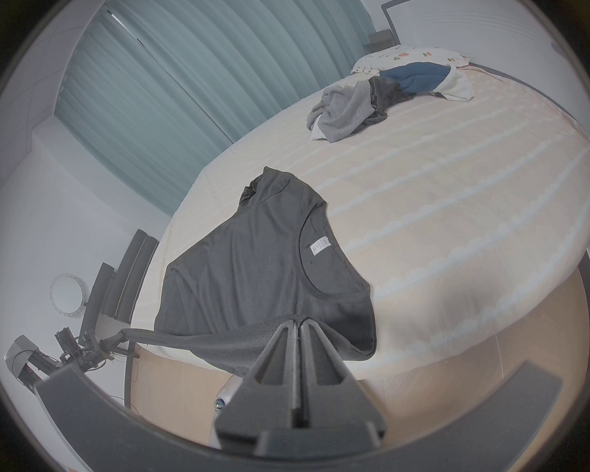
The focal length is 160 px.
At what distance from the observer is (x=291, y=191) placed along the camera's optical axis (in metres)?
0.359

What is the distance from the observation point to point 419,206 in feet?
0.652

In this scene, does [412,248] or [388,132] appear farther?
[388,132]

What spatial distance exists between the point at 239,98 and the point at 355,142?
144.1 cm

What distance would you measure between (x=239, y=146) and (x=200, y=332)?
1135 millimetres

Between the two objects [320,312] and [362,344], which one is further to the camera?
[320,312]

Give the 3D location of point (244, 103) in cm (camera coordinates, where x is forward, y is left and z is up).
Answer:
(119.7, 45.5, 119.8)

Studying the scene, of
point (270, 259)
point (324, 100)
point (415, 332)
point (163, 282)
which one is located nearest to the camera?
point (415, 332)

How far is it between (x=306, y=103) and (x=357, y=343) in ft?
3.764

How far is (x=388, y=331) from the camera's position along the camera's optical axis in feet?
0.490

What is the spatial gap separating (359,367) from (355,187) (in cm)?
27.3

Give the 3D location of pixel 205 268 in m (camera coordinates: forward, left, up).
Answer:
(0.381, 0.227, -0.082)

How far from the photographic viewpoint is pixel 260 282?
0.273 m

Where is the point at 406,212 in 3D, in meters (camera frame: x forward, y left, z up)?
(0.205, -0.160, 0.034)

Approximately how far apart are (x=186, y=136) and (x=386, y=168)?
6.409 ft

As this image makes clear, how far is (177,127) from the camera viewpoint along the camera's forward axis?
4.189 feet

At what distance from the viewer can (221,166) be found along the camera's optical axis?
95.6 cm

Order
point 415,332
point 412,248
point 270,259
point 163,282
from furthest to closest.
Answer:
1. point 163,282
2. point 270,259
3. point 412,248
4. point 415,332

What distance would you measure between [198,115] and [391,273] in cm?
191.5

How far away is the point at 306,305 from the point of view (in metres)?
0.209

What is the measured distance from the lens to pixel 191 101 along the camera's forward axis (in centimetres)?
110.7

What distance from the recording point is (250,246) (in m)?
0.337

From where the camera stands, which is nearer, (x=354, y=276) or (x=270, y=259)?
(x=354, y=276)
